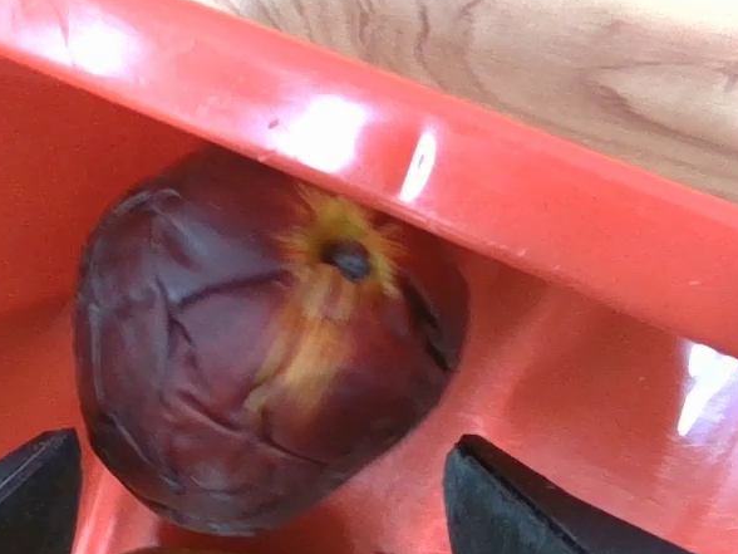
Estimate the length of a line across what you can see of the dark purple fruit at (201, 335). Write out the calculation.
Actual size ≈ 5.9 cm
Edges: (77, 284), (417, 426)
Size in pixels = √((417 - 77)² + (426 - 284)²) = 368 px
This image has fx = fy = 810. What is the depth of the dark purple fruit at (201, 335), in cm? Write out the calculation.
Depth = focal length × actual size / size in pixels = 810 × 5.9 / 368 = 13.0 cm
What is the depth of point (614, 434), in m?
0.161
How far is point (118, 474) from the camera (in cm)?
13.5
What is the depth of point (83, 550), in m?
0.204
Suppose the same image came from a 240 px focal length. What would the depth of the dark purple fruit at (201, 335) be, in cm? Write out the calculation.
Depth = focal length × actual size / size in pixels = 240 × 5.9 / 368 = 3.8 cm
